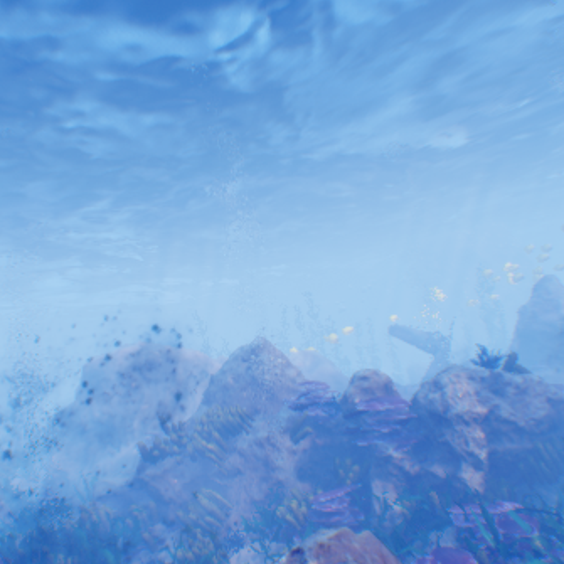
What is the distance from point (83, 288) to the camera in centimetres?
4736

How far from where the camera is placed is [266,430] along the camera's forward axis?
11.8 m

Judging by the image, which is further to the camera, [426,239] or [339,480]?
[426,239]

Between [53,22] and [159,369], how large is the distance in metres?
13.8

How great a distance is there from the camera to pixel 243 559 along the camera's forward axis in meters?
10.2

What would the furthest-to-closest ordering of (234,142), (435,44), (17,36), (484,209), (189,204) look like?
(484,209), (189,204), (234,142), (435,44), (17,36)

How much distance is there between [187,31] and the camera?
549 inches

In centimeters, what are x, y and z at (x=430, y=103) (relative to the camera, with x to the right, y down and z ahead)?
(578, -710, 2227)

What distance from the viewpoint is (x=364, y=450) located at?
37.2 feet

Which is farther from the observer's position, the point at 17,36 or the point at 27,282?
the point at 27,282

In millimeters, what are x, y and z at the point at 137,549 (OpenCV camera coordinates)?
(-3190, 5831, 11365)

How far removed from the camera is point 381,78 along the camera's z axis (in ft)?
62.7

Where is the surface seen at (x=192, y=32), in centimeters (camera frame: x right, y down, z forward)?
(-240, -651, 1407)

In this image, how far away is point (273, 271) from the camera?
6036 centimetres

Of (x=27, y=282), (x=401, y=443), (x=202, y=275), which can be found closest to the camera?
(x=401, y=443)

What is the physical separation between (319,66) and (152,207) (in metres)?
13.8

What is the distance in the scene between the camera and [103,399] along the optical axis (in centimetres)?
2176

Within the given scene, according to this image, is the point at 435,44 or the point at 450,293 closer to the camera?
the point at 435,44

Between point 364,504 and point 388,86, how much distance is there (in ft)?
48.3

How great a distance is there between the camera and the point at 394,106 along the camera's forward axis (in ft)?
71.6

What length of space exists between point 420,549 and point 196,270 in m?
42.6

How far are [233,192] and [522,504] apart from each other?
22.0m

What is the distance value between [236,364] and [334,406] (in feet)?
11.7
